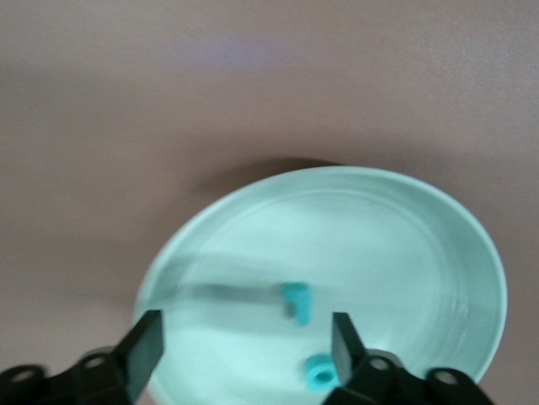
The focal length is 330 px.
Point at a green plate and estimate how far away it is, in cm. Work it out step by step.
Position in the image: (379, 237)
Edges: (135, 312), (500, 260)
Apparent span = √((500 - 135)² + (312 - 260)²) = 369 px
Physical span ≈ 18.4 cm
Depth = focal length · physical span / apparent span = 330 · 18.4 / 369 = 16.5 cm
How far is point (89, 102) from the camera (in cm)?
15.4
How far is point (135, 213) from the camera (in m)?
0.173
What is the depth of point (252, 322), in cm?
19.6
